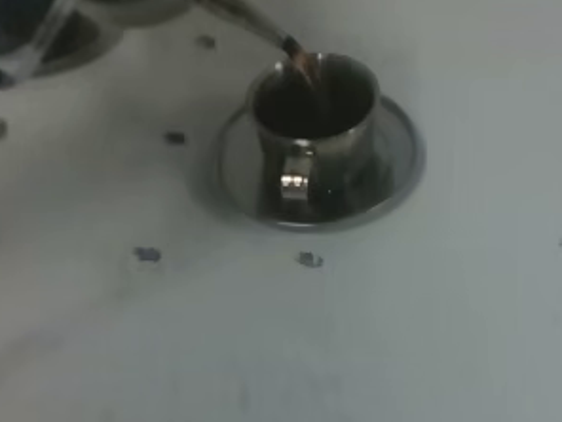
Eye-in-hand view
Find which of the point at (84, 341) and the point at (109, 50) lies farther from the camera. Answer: the point at (109, 50)
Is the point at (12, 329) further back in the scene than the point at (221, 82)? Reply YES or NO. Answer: NO
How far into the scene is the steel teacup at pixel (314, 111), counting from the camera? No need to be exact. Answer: around 51 cm
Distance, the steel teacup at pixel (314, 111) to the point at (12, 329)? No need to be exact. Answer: around 16 cm
